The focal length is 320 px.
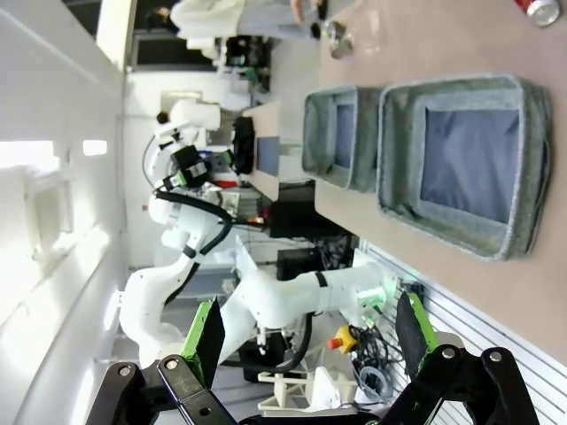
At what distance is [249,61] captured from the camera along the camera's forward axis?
4868mm

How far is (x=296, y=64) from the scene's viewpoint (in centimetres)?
380.8

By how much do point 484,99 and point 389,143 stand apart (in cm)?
19.0

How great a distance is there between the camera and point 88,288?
3.257 m

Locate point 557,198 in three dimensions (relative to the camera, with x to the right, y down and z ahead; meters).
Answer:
(0.331, -0.026, 0.286)

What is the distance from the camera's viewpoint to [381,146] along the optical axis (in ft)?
1.744

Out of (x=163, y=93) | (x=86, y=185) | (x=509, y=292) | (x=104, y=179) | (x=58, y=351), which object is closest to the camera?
(x=509, y=292)

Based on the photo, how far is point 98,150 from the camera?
3.941 metres

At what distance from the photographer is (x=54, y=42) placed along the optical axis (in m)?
2.163

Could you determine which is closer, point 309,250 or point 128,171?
point 309,250

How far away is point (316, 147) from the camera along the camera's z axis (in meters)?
0.882

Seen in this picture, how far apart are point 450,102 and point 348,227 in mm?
447

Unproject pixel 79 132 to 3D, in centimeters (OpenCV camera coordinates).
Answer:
(-235.9, -103.4, 319.7)

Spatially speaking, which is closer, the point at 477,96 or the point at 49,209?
the point at 477,96

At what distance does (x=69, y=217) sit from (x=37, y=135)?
3.284ft

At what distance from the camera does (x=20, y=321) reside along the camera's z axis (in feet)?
5.444

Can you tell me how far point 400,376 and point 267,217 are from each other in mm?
1292

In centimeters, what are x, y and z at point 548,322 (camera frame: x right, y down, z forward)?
(33.6, 12.8, 29.3)

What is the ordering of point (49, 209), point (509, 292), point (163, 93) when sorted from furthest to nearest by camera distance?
point (163, 93) → point (49, 209) → point (509, 292)

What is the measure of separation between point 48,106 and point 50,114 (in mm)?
83

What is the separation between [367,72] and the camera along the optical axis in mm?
685

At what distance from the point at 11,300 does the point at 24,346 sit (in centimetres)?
34.3

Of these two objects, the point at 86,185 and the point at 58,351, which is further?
the point at 86,185
